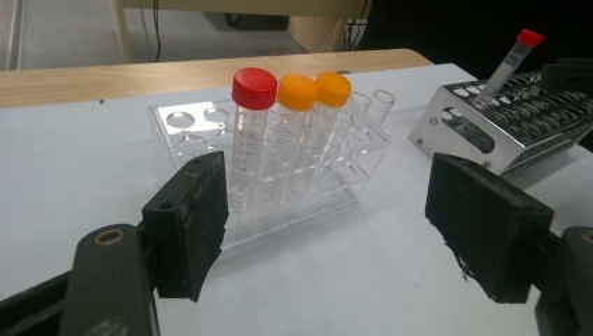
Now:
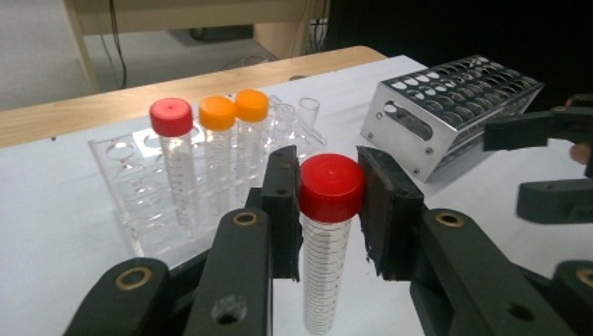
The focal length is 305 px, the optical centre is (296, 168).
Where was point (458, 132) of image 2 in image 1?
[525, 148]
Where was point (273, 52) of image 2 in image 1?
[305, 47]
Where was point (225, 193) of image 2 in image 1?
[283, 180]
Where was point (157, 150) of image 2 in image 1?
[217, 125]
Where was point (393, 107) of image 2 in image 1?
[449, 114]
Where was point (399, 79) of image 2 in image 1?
[461, 85]
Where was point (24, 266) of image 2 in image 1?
[68, 227]
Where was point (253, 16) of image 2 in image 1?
[292, 7]
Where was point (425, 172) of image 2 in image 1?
hidden
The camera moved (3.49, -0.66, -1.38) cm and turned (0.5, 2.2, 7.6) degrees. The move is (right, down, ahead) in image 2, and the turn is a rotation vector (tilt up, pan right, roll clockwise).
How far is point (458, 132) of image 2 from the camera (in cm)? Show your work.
In image 1: (525, 148)
Lens distortion: small
Without the rotation = (525, 148) rotated by (-0.5, -2.2, -7.6) degrees = (503, 123)
Shift in x = 503 − 458 = 45 px
Pixels from centre = 503 − 296 = 207 px
Depth = (focal length × move right − pixels from centre × move ahead) ÷ shift = (305 × 3.49 − 207 × (-1.38)) ÷ 45 = (1064.45 − (-285.66)) ÷ 45 = 1350.11 ÷ 45 = 30.0 cm
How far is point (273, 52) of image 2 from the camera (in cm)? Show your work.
In image 1: (305, 47)
Lens distortion: small
Without the rotation = (305, 47) rotated by (-0.5, -2.2, -7.6) degrees = (277, 51)
Shift in x = 277 − 273 = 4 px, too small to triangulate
Estimated depth ≈ 219.2 cm
